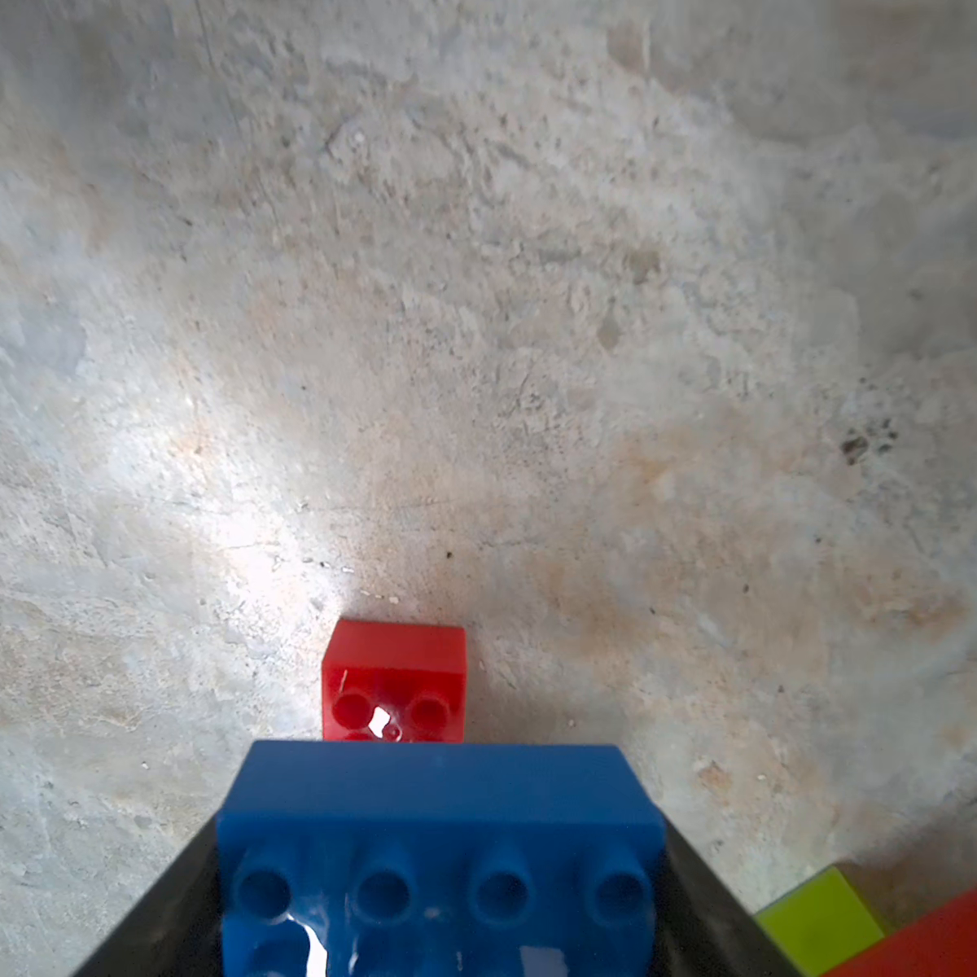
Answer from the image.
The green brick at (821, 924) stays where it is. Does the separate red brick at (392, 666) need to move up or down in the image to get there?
down
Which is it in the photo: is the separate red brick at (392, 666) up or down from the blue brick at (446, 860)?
up
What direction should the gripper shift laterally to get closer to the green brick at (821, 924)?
right
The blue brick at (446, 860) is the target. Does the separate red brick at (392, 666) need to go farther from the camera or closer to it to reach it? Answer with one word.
closer
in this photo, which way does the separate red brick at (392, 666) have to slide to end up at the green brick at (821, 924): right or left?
right
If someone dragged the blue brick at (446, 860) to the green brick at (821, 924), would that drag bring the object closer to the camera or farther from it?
farther
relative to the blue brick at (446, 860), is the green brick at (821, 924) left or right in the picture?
right
